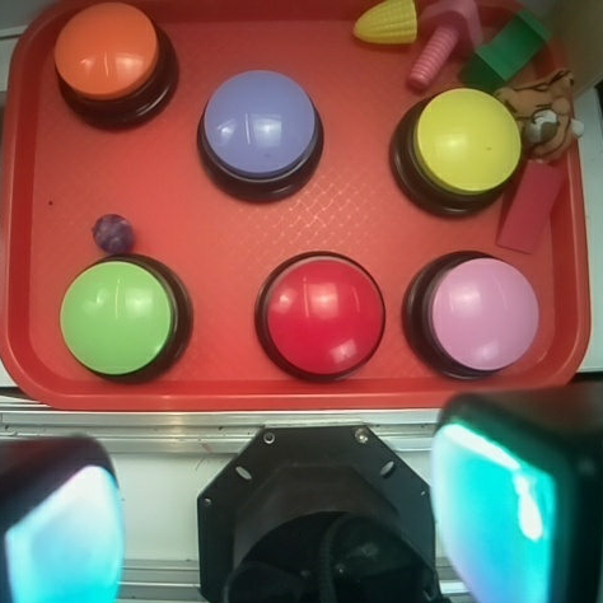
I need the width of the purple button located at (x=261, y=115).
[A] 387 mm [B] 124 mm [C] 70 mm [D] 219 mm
[C]
